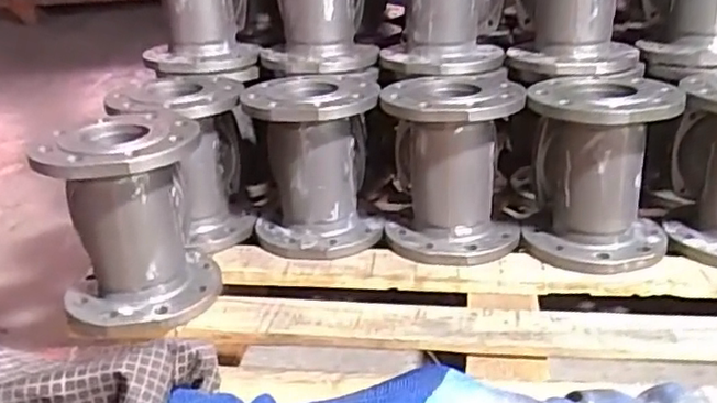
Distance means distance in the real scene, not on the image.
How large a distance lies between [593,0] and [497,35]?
185mm

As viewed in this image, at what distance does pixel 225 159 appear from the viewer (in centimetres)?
103.1

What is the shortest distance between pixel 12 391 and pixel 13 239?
4.564 feet

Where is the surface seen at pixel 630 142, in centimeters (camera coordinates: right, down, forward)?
(33.5, -7.2, 87.2)

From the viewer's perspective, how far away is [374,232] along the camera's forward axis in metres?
1.010

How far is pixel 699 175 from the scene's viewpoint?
3.154 ft

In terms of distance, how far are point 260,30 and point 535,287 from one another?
0.673 metres

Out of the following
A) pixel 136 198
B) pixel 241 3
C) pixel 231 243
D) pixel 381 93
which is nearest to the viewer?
pixel 136 198

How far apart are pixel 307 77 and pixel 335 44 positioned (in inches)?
3.14

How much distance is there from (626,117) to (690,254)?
21.8 cm

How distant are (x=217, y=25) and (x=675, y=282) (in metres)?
0.762

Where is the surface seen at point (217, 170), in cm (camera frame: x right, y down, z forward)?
(-20.3, -4.5, 101.8)

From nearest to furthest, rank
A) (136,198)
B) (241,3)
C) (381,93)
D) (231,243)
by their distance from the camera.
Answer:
(136,198)
(381,93)
(231,243)
(241,3)

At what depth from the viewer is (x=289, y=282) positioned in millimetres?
963

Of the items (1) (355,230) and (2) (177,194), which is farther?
(1) (355,230)

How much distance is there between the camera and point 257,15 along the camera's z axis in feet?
4.070

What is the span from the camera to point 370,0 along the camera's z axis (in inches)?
48.63

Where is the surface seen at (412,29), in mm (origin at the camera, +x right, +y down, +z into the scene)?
(83, -264, 1085)

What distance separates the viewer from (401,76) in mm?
1031

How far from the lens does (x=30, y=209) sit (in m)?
1.579

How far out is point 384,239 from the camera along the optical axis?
1.009m

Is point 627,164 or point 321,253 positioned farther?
point 321,253
